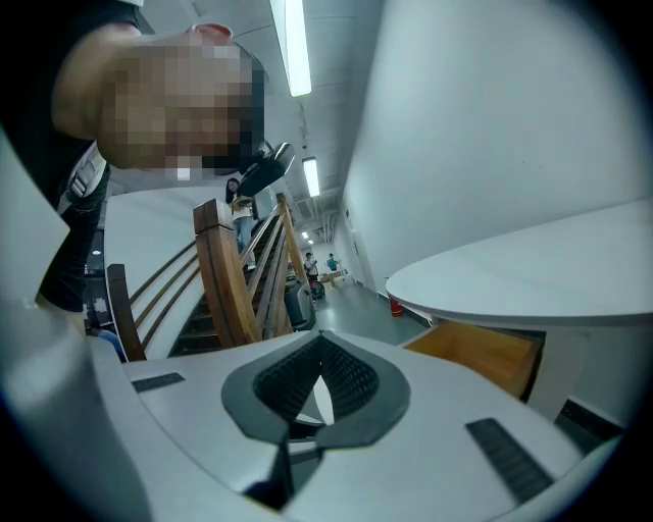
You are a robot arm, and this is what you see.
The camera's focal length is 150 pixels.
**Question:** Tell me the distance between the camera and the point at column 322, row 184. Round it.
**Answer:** It's about 3.5m away.

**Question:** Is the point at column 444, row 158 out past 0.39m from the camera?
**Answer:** Yes

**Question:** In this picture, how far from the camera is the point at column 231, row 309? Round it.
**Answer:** Approximately 0.6m.

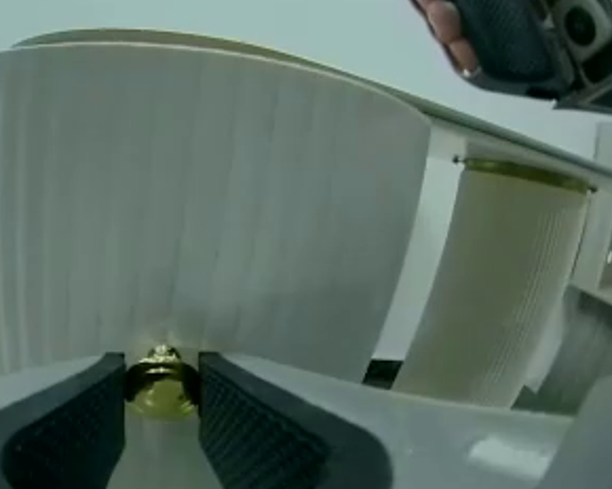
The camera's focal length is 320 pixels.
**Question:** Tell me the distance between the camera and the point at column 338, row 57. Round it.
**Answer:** It's about 0.9m away.

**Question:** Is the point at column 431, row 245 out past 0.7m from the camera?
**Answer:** Yes

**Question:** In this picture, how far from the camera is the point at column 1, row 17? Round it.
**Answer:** Approximately 0.5m.

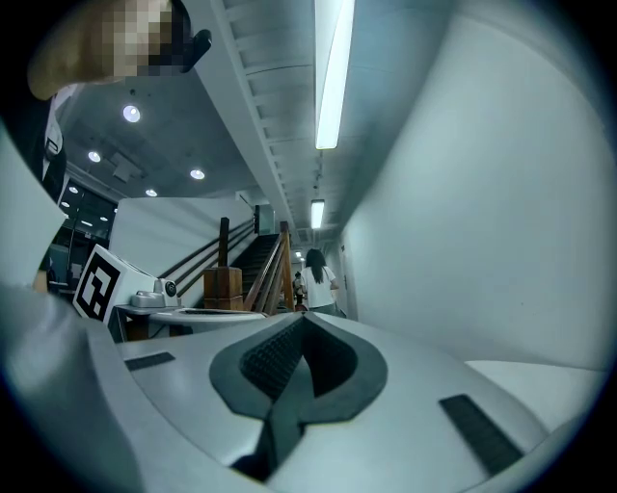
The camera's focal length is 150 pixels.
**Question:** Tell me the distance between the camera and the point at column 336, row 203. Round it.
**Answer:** It's about 3.0m away.

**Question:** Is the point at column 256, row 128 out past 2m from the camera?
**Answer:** No

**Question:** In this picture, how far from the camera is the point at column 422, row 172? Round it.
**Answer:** Approximately 0.8m.

